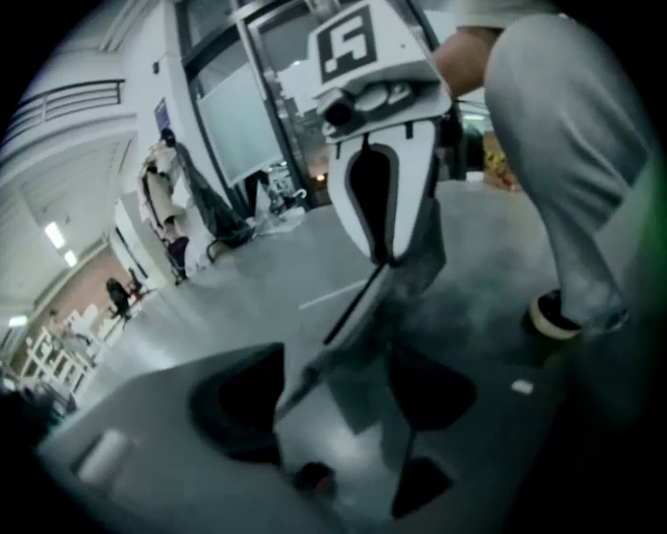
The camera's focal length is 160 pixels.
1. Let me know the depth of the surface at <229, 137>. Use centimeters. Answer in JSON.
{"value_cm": 132.8}
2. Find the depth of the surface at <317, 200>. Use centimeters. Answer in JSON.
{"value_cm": 169.2}
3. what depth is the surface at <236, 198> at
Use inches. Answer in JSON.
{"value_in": 70.6}
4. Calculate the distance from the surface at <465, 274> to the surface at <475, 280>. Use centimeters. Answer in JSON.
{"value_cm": 3.6}
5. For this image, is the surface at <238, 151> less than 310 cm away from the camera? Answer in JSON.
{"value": true}
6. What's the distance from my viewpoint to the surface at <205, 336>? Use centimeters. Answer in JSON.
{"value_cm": 47.9}
